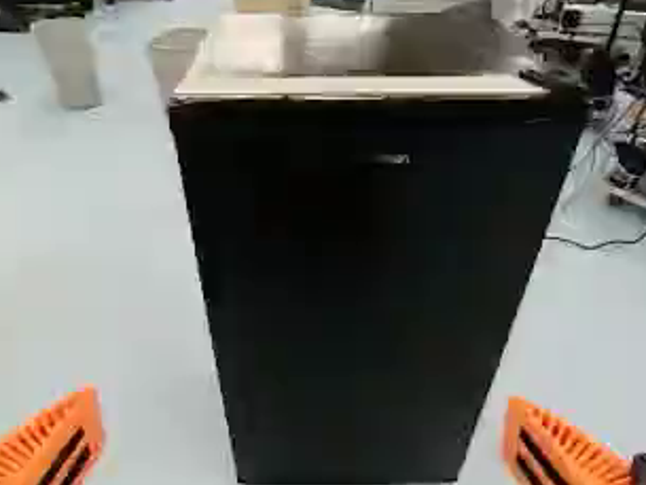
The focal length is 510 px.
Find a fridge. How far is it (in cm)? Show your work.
Pixel: (378, 284)
Endpoints: (197, 270), (551, 216)
Span in the image = √((551 − 197)² + (270 − 216)²) = 358 px
Actual span ≈ 47.1 cm
Distance from the camera = focal length × actual span ÷ span in the image = 510 × 47.1 ÷ 358 = 67.1 cm
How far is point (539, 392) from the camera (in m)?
1.245
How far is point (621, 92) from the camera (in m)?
2.232
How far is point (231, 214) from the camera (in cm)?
64.2
